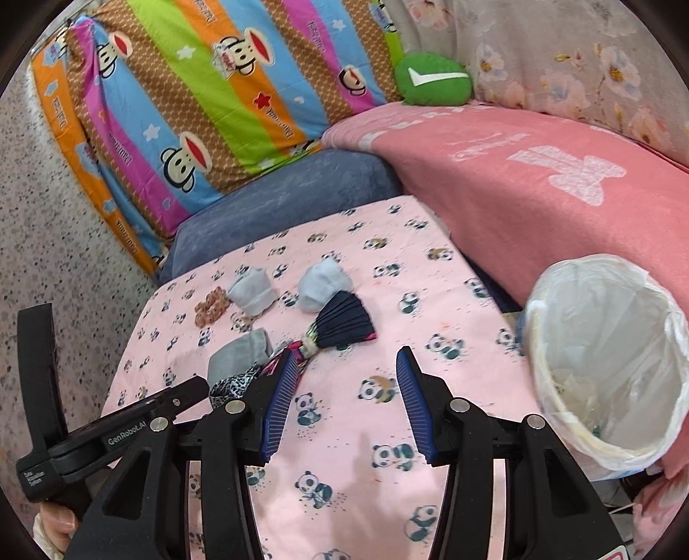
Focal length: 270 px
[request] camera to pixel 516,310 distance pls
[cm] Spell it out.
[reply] Forty-eight centimetres.
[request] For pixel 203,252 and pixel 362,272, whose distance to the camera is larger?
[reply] Pixel 203,252.
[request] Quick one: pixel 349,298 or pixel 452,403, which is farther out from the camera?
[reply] Pixel 349,298.
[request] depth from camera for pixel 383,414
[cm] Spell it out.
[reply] Twenty-two centimetres.
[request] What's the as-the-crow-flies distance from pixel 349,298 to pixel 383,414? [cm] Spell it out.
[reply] Twelve centimetres.
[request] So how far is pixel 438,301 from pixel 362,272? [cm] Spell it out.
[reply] Twelve centimetres.
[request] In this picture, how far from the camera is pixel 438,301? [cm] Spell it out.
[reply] Twenty-nine centimetres.
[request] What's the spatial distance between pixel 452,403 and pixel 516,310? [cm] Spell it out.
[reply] Fifty-one centimetres.
